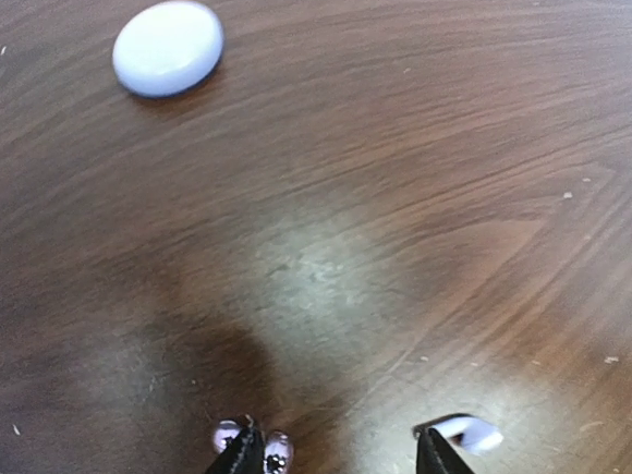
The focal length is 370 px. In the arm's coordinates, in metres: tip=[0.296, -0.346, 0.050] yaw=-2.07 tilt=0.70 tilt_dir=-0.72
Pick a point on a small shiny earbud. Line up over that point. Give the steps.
Small shiny earbud: at (477, 435)
Where the gripper would land: (324, 424)
Error right in the picture: about 0.058 m
Error up in the picture: about -0.007 m
Picture right, in the arm's axes = (cos(yaw), sin(yaw)) = (cos(-2.07), sin(-2.07)) = (-0.479, -0.878)
Picture up, in the arm's axes = (-sin(yaw), cos(yaw)) = (0.878, -0.479)
Move = error right * picture right + error up * picture up = 0.058 * (-0.479, -0.878) + (-0.007) * (0.878, -0.479) = (-0.034, -0.048) m
New position = tip + move = (0.296, -0.346) + (-0.034, -0.048) = (0.262, -0.394) m
Distance to move = sqrt((-0.034)^2 + (-0.048)^2) = 0.059 m
Lined up before moving (within 0.02 m)? 0.059 >= 0.02, so no
